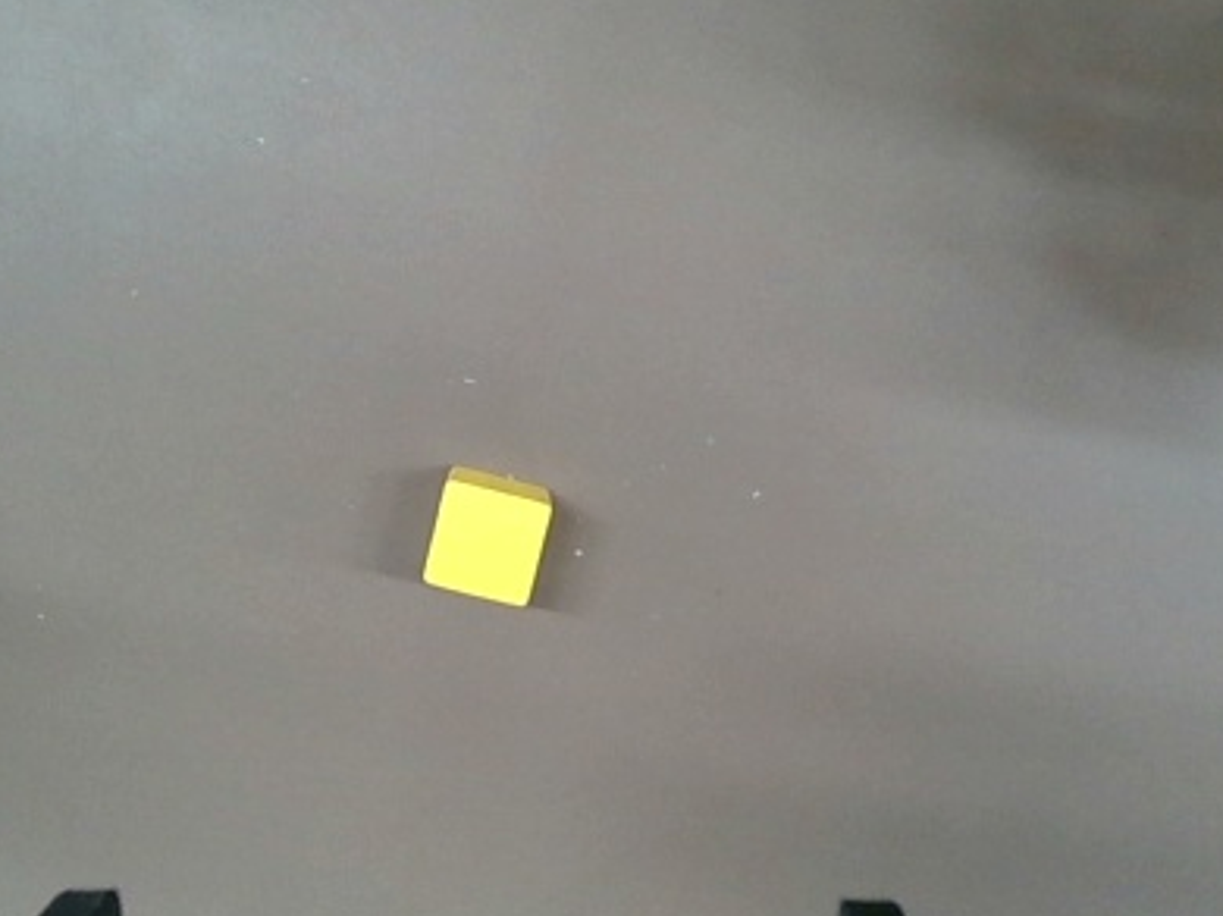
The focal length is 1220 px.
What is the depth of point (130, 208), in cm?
58.2
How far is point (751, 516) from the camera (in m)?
0.61
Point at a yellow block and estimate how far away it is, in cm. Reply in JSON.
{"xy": [490, 528], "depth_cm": 55.4}
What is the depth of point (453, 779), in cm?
62.7
